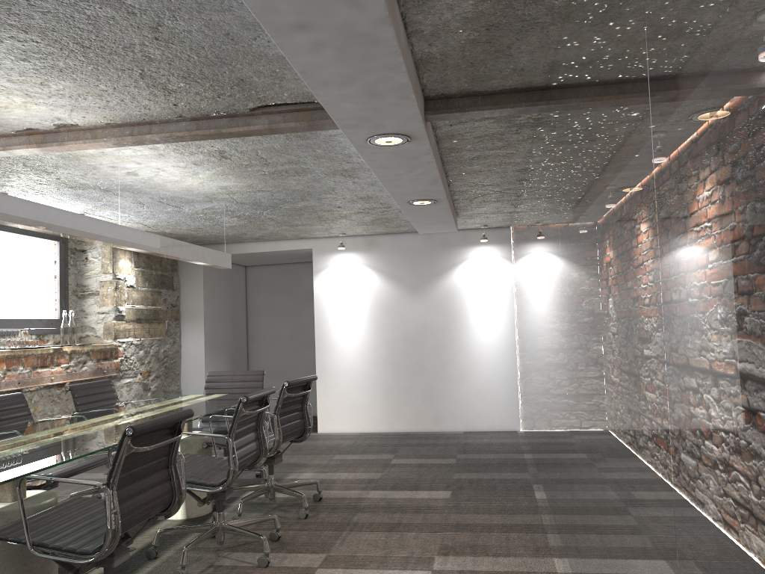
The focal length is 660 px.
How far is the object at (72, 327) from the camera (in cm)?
569.6
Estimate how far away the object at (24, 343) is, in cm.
520.3
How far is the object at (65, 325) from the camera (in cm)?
560.4
